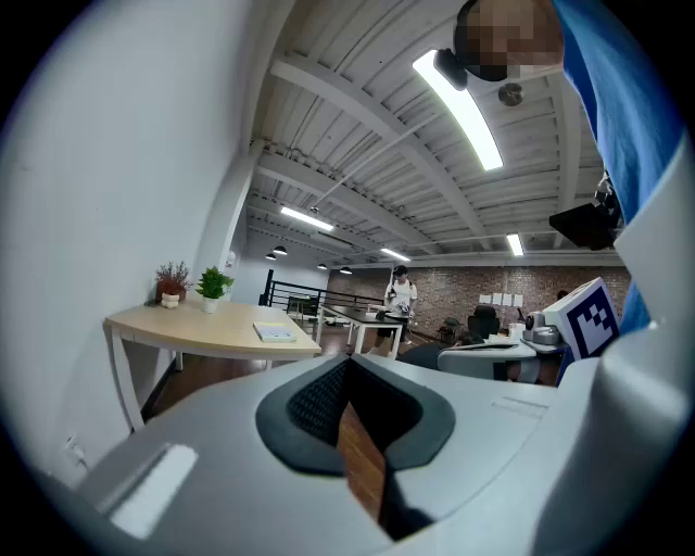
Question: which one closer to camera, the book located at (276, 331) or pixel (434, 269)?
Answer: It's the book located at (276, 331).

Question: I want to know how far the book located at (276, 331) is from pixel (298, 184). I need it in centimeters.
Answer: Just about 250.6 centimeters.

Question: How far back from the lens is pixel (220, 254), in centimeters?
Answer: The depth is 170.8 centimeters.

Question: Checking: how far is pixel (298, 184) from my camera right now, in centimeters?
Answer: Roughly 249.3 centimeters from the viewpoint.

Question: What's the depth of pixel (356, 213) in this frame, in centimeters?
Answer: 319.5 centimeters, roughly.

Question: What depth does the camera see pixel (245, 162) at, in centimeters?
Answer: Somewhere near 177.9 centimeters.

